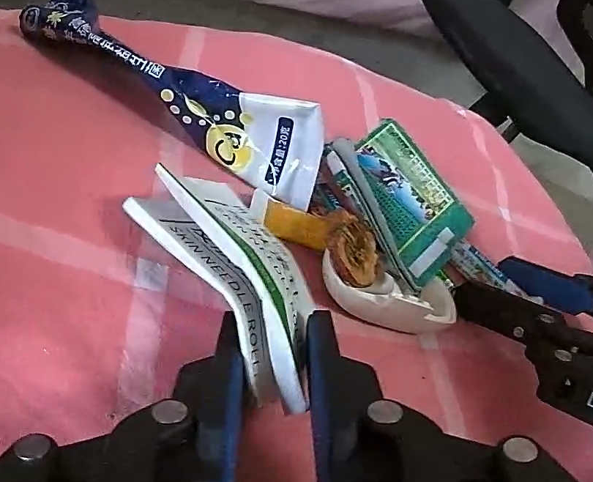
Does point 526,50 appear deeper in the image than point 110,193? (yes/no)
yes
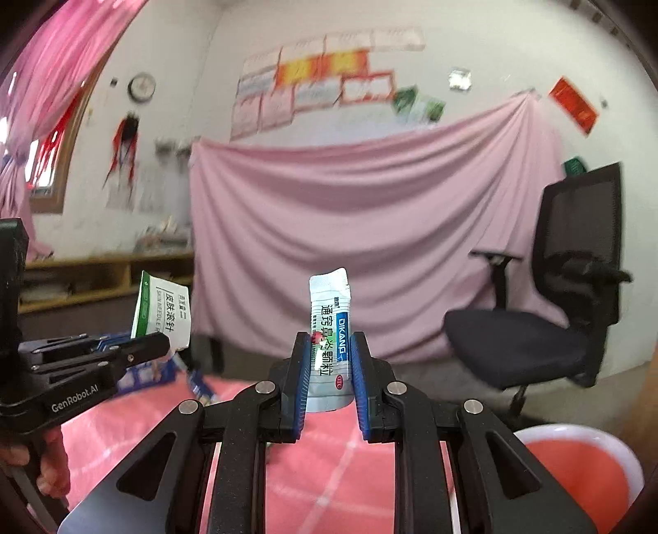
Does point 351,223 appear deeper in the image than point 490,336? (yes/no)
yes
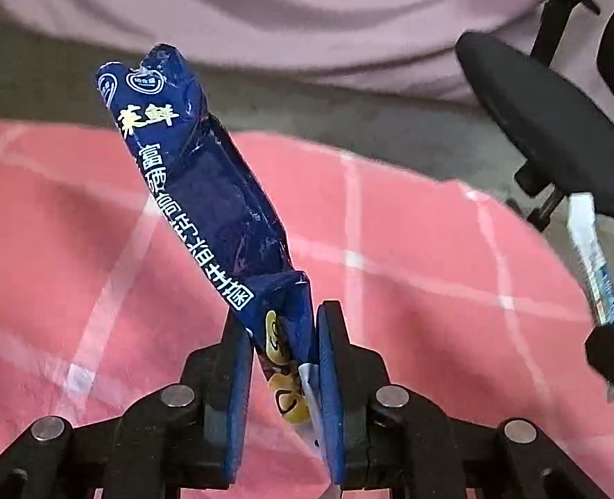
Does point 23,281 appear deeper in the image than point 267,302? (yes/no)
yes
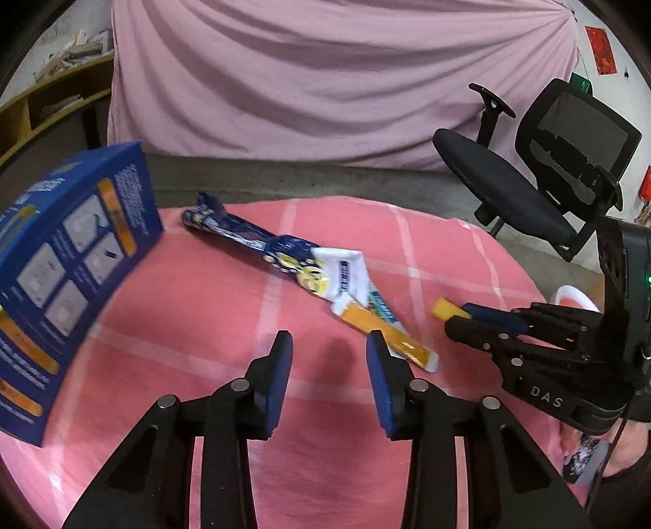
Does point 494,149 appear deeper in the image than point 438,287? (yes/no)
yes
